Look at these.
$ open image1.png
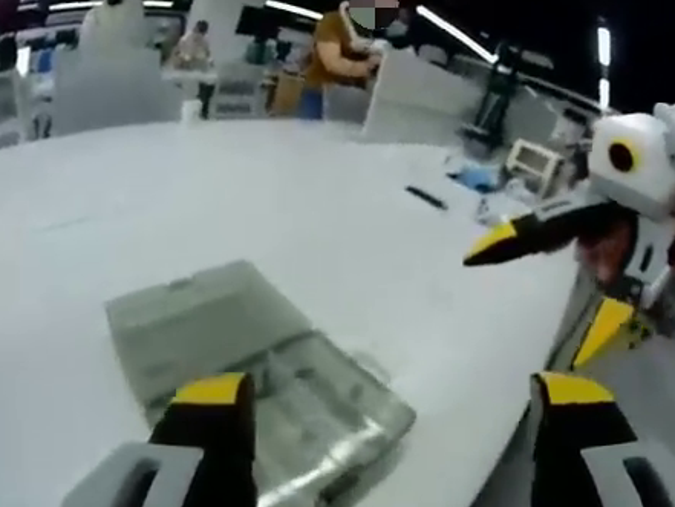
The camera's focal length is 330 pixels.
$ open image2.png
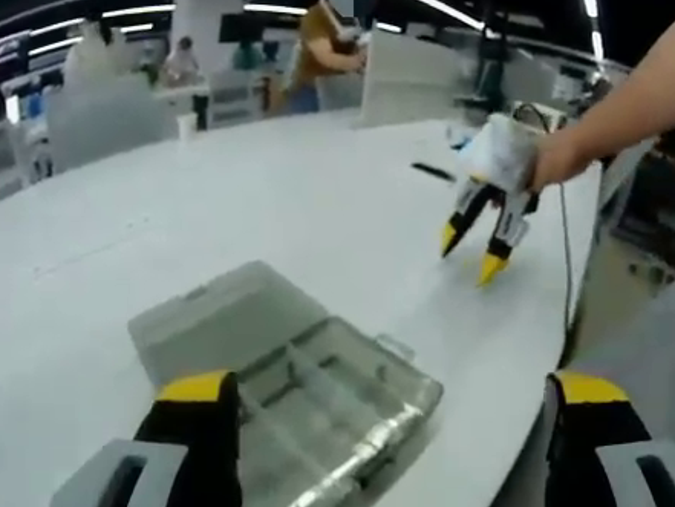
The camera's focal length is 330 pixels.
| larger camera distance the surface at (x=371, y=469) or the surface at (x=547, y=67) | The surface at (x=547, y=67) |
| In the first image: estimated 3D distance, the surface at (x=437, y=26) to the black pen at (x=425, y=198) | 449cm |
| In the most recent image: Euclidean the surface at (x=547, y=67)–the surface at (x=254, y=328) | 485cm |
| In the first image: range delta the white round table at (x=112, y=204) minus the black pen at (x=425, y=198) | -29cm |
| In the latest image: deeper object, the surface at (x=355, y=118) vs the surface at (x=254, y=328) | The surface at (x=355, y=118) |
